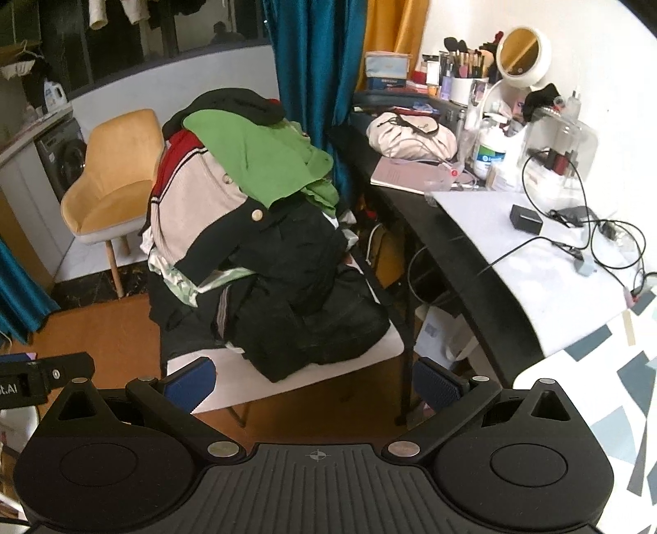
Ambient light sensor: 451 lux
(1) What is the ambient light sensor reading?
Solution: The ambient light sensor reads 451 lux.
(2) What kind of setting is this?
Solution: A cluttered room in a home
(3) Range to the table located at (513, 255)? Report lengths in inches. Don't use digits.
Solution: seventeen inches
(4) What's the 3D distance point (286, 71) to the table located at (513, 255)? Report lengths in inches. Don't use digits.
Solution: thirty-five inches
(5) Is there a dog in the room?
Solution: No, there is no dog in view.
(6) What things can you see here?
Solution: I can see a pile of clothes, a tan chair, a dark desk with a round mirror, makeup brushes and cables, blue and yellow curtains, and a washing machine.
